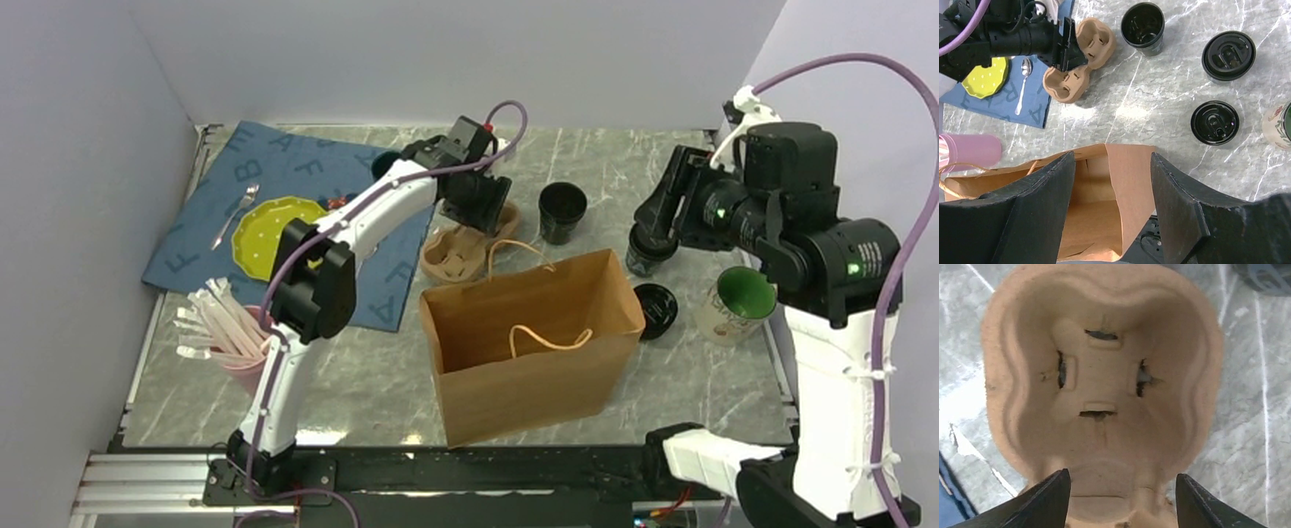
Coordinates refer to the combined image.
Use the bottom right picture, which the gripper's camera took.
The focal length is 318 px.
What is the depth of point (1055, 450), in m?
0.163
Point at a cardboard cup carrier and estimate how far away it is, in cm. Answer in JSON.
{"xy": [1099, 351], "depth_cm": 17.6}
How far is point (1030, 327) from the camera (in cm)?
13.7
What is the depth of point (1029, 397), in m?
0.143
